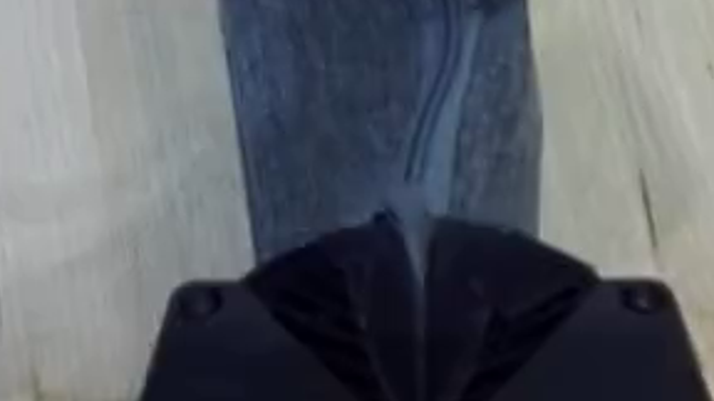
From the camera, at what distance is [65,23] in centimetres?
31.2

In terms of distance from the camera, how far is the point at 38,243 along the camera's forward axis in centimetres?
30.4

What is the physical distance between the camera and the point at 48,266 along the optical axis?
0.30 metres

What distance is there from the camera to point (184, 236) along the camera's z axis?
12.01 inches

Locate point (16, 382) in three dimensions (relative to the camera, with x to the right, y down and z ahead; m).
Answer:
(-0.108, 0.058, 0.299)

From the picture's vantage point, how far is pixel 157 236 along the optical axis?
0.30 m

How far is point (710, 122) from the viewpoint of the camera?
31.3 centimetres

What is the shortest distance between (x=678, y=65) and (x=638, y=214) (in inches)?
2.20

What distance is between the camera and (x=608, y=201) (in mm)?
310

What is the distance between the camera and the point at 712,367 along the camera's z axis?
0.998ft

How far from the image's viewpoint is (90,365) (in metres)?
0.30

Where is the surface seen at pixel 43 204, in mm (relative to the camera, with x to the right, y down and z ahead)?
(-102, 1, 305)

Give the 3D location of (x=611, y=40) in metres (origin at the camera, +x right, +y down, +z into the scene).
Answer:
(0.090, -0.057, 0.316)
